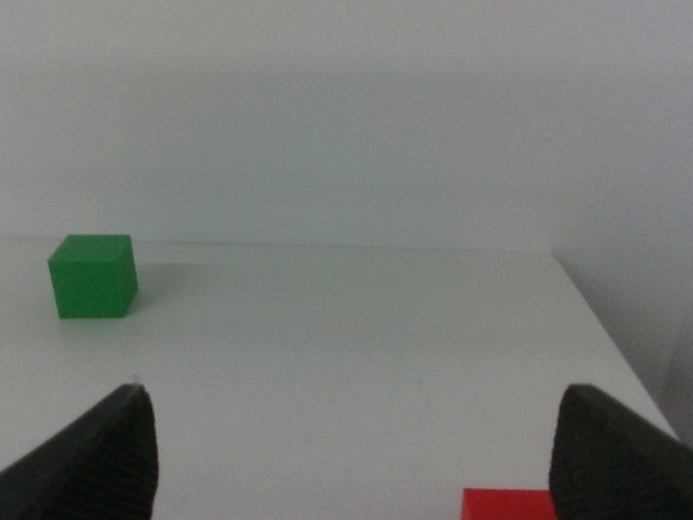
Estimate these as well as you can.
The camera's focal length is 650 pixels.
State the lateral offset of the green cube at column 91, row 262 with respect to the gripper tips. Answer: Left by 18.4 centimetres.
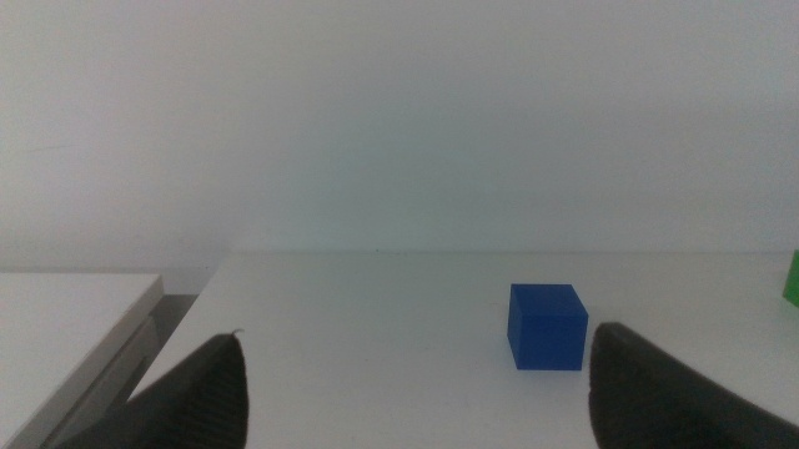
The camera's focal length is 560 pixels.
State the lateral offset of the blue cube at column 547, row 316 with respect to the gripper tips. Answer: Right by 10.9 centimetres.
